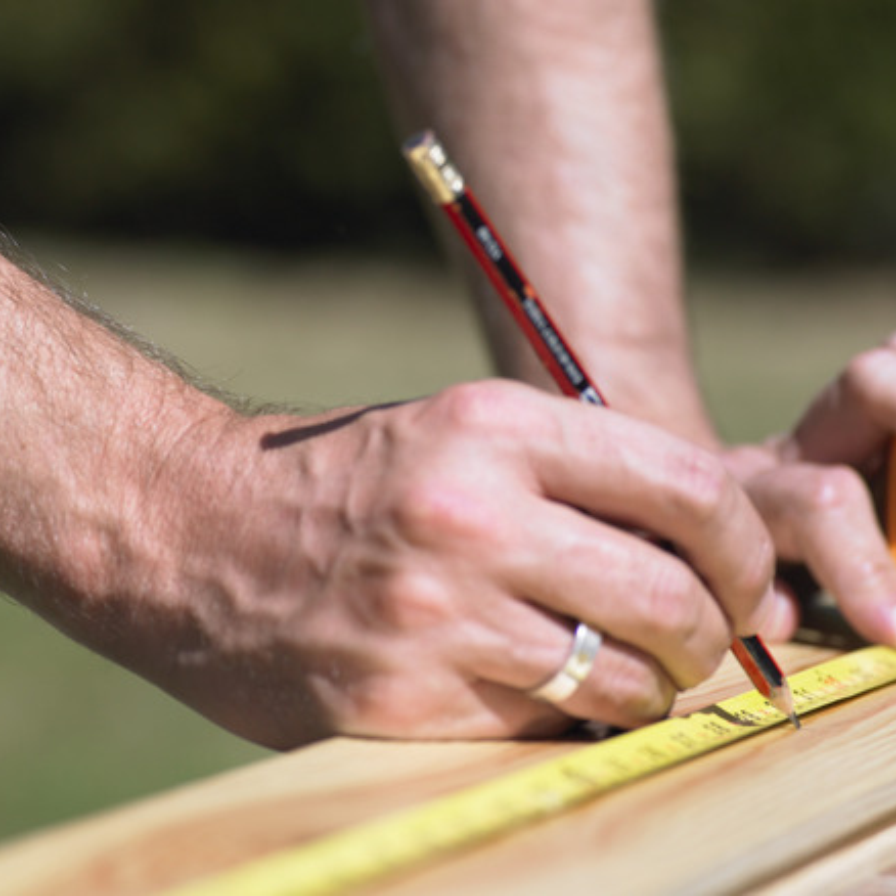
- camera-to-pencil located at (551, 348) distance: 566 millimeters
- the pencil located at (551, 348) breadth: 7 millimeters
